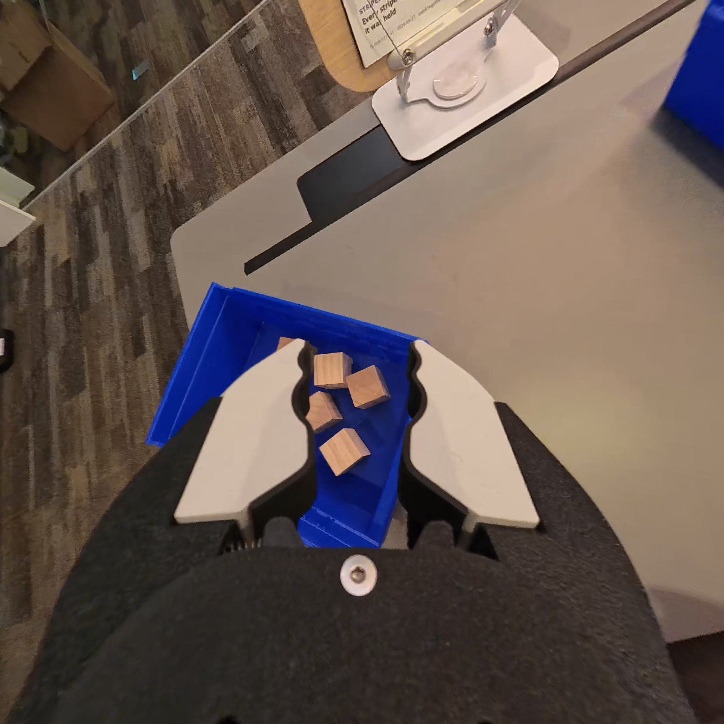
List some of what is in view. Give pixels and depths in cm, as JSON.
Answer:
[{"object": "grey table", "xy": [548, 293], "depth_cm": 35.0}, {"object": "white stand", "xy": [462, 106], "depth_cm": 43.3}, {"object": "blue bin", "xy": [697, 90], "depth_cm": 31.5}]

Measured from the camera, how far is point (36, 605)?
1469 mm

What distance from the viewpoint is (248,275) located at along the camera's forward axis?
50.0 cm

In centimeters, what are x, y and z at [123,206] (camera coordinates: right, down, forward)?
(-151.8, -98.7, 193.3)

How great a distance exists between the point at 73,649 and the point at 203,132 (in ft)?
8.011

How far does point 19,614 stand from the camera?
1493 millimetres

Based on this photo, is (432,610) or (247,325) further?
(247,325)

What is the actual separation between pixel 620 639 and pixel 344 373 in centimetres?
33.5

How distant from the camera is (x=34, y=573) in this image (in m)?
1.516

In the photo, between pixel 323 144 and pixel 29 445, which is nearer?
pixel 323 144

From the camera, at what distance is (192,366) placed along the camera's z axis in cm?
38.7

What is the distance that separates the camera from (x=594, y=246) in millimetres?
345

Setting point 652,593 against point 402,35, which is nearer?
point 652,593

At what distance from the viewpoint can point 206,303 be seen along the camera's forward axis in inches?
14.91

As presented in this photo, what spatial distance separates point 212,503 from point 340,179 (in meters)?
0.524

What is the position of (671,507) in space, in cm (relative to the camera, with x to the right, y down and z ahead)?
(28.5, 13.4, 28.0)

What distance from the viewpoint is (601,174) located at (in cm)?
35.9

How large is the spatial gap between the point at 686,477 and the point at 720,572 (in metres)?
0.078
